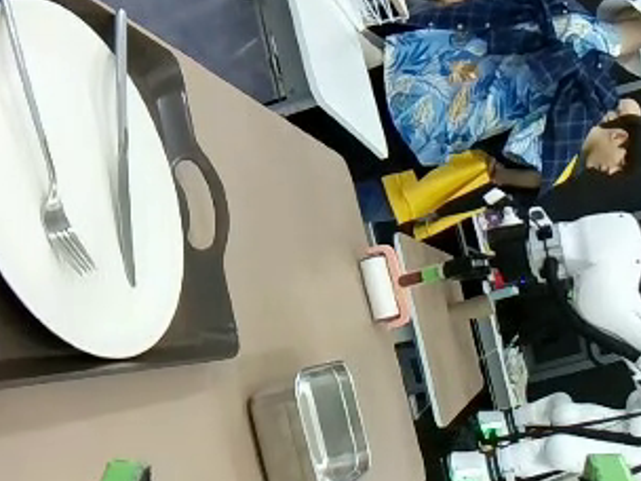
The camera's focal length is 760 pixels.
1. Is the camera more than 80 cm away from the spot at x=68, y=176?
nope
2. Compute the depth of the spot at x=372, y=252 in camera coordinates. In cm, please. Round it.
126 cm
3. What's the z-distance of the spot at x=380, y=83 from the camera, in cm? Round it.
209 cm
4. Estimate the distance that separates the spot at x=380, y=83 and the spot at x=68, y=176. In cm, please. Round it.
167 cm
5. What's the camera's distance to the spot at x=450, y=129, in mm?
2067 mm
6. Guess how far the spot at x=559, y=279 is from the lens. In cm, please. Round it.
108 cm
